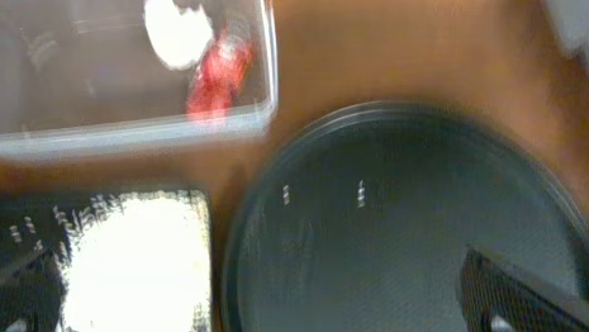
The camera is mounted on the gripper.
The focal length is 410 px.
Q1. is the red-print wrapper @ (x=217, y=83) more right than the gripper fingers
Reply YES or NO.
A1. NO

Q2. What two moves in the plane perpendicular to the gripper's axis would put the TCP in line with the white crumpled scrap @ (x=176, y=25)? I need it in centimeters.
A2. left: 9.9, down: 3.6

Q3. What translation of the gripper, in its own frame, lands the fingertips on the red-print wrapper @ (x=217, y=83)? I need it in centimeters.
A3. left: 5.2, down: 9.7, forward: 38.1

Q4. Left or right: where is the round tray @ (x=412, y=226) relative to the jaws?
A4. right

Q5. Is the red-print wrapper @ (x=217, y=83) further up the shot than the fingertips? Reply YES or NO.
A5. YES

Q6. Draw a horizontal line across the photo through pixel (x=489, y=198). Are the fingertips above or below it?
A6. below

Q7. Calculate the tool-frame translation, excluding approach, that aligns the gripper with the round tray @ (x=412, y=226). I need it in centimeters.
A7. right: 15.4, down: 20.8

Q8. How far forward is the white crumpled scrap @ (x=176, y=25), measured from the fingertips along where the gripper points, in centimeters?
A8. 40.5

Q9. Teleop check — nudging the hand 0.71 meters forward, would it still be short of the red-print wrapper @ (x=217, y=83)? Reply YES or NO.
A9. NO

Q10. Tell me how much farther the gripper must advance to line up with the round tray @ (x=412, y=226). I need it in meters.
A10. 0.262

